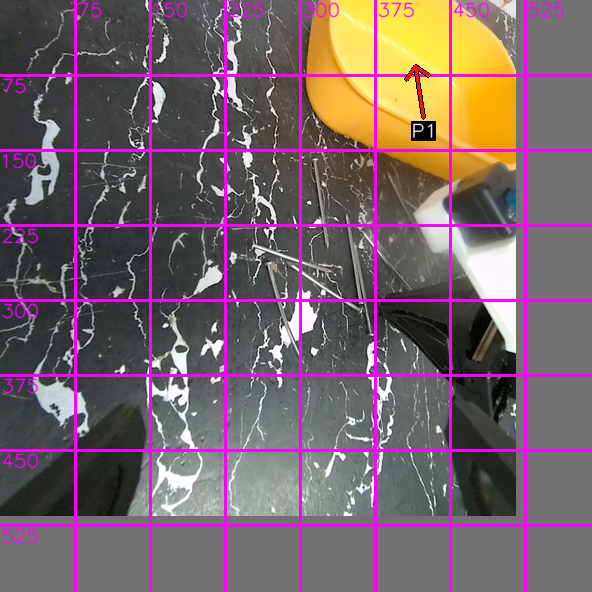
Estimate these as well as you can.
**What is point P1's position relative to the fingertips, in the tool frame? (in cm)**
right 13.8; up 8.6; forward 35.6

